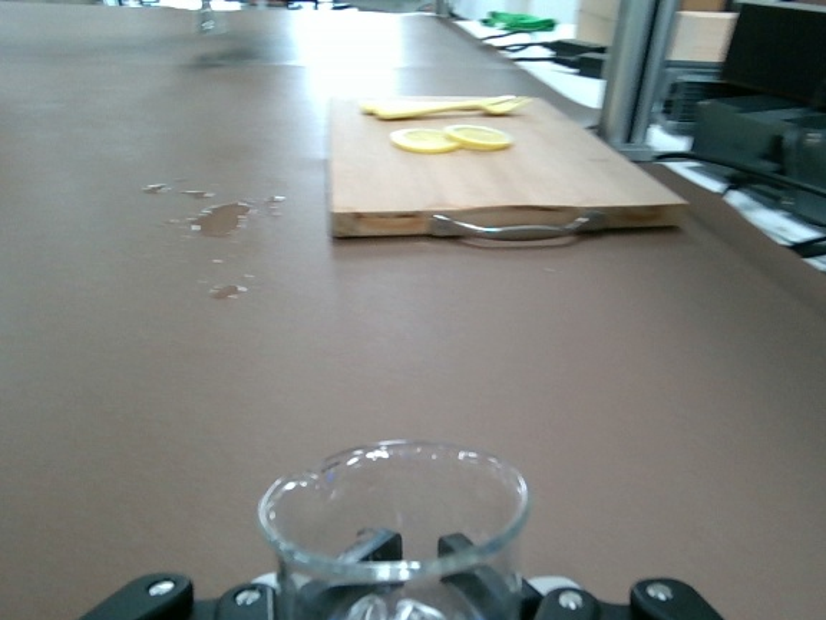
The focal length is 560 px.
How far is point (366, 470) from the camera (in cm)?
15.1
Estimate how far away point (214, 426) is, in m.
0.208
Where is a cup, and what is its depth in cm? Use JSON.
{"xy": [393, 538], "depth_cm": 12.6}
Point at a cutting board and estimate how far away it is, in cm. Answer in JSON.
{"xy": [559, 172], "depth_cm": 41.5}
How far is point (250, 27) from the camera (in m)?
1.155
